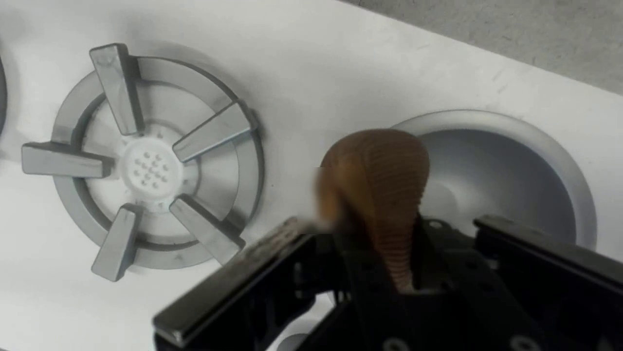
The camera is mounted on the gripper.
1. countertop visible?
Yes
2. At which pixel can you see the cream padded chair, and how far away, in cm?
The camera can't see the cream padded chair from here.
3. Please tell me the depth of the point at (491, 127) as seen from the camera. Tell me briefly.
It's about 19.9 cm away.
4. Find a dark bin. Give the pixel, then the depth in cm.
I can't find the dark bin in this picture.
